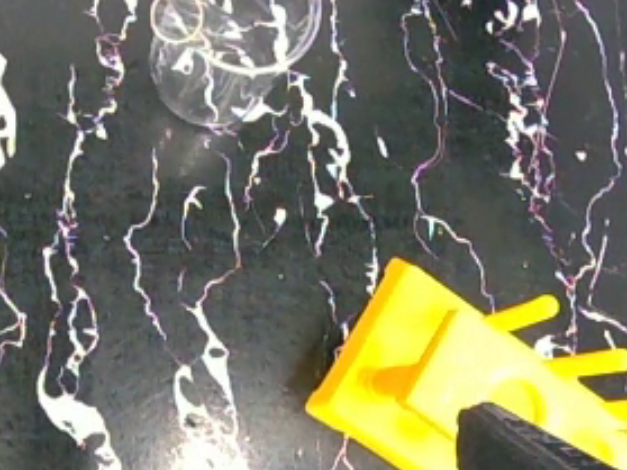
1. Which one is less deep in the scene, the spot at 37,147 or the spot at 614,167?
The spot at 37,147
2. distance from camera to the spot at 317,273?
Approximately 38.3 cm
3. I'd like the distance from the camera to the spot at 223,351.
Approximately 36.2 cm
